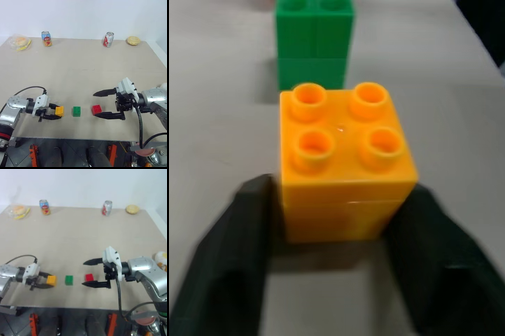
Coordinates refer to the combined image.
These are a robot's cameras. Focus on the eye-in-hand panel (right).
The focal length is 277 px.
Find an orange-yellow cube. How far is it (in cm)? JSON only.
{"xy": [345, 161], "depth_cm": 6.9}
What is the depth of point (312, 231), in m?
0.085
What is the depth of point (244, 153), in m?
0.103
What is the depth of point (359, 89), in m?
0.080
